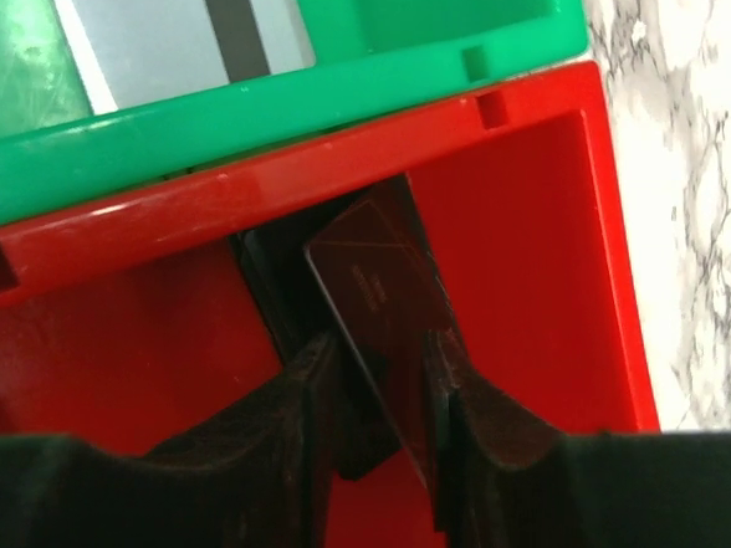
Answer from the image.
Operator: distance the red bin at <522, 220> and the striped card at <187, 15>
No need to be exact. Use a full sentence.
Robot: From the red bin at <522, 220> to the striped card at <187, 15> it is 4 inches.
Operator: Please tell me the depth of the red bin at <522, 220> as seen from the camera. No need to be exact. Use a full sentence.
Robot: Looking through the camera, the red bin at <522, 220> is about 6 inches away.
Operator: whats closer to the camera point <499, 24> or the striped card at <187, 15>
Use a full sentence.
Robot: Of point <499, 24> and the striped card at <187, 15>, the camera is closer to point <499, 24>.
Operator: Is the dark credit card at <373, 270> nearer the camera than point <356, 174>, or is it the reverse? Use a full sentence.
Robot: Of the dark credit card at <373, 270> and point <356, 174>, the lower depth value goes to point <356, 174>.
Operator: Estimate depth: point <286, 86>. No need to be exact. Use a full sentence.
Robot: Relative to the camera, point <286, 86> sits at a depth of 4 inches.
Operator: Range to point <592, 57>? No need to be exact. Use a full sentence.
Robot: Point <592, 57> has a depth from the camera of 9 inches.
